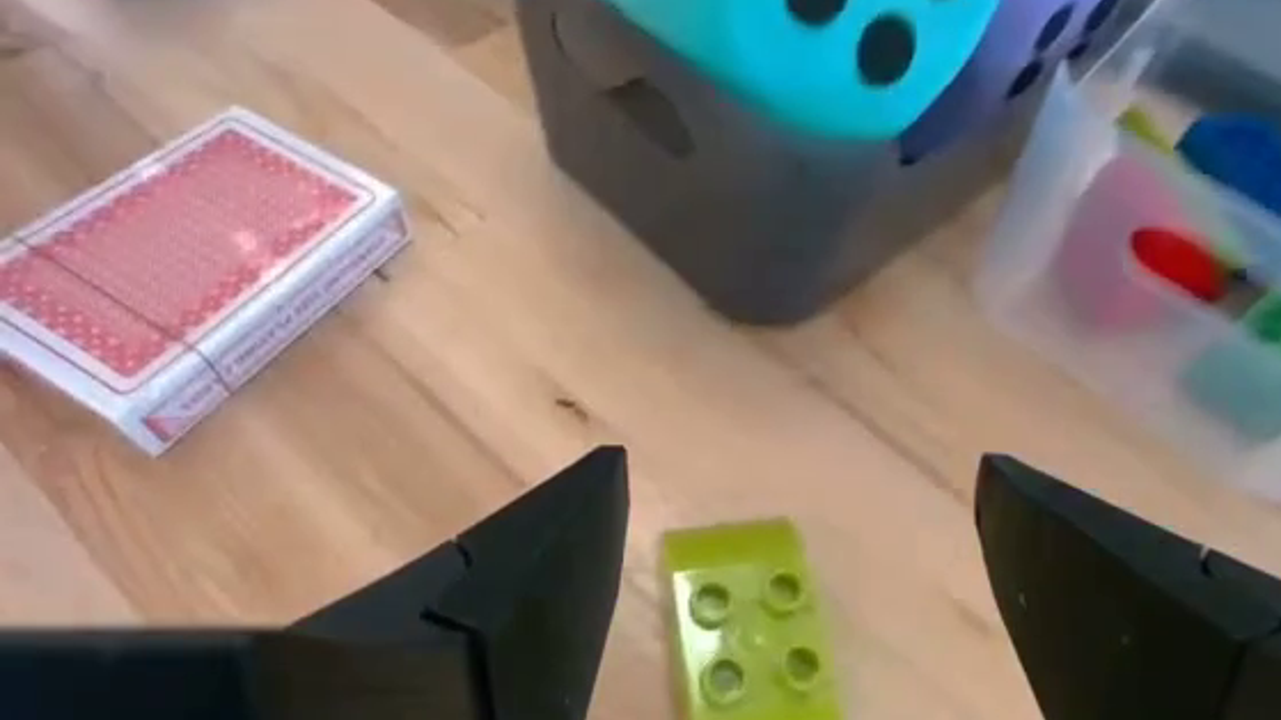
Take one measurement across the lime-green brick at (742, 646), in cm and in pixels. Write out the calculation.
Real span ≈ 3.3 cm
Endpoints: (673, 654), (828, 638)
Span in pixels = √((828 - 673)² + (654 - 638)²) = 156 px
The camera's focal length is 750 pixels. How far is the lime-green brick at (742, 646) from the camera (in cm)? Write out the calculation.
Depth = focal length · real span / span in pixels = 750 · 3.3 / 156 = 15.9 cm
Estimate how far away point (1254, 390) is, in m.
0.201
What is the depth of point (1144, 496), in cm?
21.6
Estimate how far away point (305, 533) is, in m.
0.177
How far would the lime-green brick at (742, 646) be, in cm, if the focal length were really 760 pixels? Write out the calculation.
Depth = focal length · real span / span in pixels = 760 · 3.3 / 156 = 16.1 cm
